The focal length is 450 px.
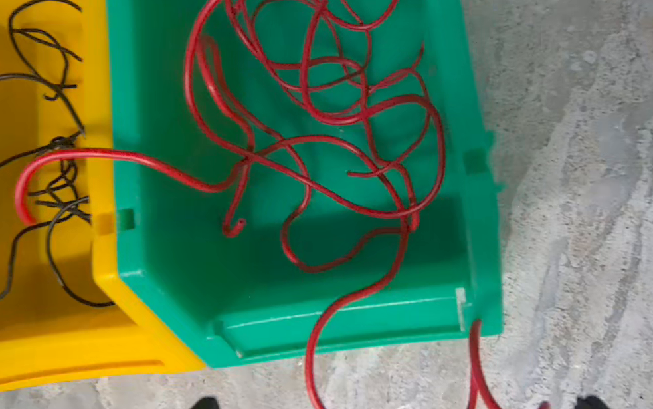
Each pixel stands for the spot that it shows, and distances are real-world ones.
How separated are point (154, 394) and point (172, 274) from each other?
108 millimetres

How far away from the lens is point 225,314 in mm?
183

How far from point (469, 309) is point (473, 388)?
33mm

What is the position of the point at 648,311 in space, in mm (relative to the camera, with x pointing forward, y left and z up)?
(176, -137, -43)

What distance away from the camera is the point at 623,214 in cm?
17.9

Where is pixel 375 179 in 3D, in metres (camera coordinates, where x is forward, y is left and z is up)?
(0.210, -0.025, 0.011)

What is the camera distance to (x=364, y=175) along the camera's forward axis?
0.683 feet

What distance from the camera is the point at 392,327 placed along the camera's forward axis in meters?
0.175

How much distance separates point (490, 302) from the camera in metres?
0.152

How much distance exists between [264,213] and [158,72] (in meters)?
0.080

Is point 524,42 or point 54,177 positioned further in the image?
point 54,177

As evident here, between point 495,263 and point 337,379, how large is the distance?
110 mm

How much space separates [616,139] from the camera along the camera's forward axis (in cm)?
18.1

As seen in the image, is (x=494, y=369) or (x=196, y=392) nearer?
(x=494, y=369)

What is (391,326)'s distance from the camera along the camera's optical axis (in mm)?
175

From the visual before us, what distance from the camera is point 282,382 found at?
0.739 feet

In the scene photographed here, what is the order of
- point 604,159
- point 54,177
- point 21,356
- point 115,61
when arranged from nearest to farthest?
point 115,61 < point 604,159 < point 21,356 < point 54,177

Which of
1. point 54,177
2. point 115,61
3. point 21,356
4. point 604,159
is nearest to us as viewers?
point 115,61

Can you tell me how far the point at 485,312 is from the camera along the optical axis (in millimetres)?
156

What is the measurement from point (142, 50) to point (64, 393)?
0.184 meters

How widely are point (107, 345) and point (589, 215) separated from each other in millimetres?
212

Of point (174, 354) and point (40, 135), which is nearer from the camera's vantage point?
point (174, 354)

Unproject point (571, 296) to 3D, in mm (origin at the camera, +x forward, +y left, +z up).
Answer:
(185, -108, -38)
